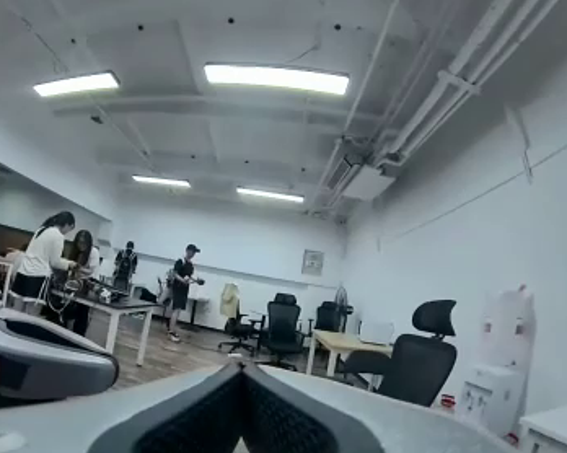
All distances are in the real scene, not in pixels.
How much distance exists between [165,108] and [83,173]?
2.608 metres

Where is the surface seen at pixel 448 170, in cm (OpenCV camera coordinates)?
(171.8, -59.4, 236.7)

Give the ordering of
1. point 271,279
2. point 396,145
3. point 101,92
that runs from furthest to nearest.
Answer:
point 271,279 → point 101,92 → point 396,145

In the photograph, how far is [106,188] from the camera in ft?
15.646

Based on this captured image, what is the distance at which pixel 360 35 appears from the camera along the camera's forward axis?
82.60 inches

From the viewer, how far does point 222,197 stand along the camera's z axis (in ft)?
17.825

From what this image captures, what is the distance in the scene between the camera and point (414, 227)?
288.7cm

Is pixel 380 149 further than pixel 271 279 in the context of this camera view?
No

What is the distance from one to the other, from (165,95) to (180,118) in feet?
1.633

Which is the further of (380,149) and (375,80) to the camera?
(380,149)

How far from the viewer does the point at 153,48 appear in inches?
91.03

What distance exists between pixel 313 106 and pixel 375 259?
7.975 ft

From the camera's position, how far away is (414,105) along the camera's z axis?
269.3 cm

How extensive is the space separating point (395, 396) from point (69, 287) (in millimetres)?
2694

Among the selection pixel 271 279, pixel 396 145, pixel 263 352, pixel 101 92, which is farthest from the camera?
pixel 271 279

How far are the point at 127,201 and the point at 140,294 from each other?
95.55 inches

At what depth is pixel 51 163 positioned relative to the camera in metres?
3.149

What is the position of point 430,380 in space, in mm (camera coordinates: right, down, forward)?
(692, 670, 931)

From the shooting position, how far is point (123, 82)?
9.050ft

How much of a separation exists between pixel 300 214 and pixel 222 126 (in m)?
2.785

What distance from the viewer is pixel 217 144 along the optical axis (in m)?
4.029

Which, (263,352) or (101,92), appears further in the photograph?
(263,352)

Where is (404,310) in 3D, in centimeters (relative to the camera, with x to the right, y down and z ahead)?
(143.5, 94.4, 268.2)
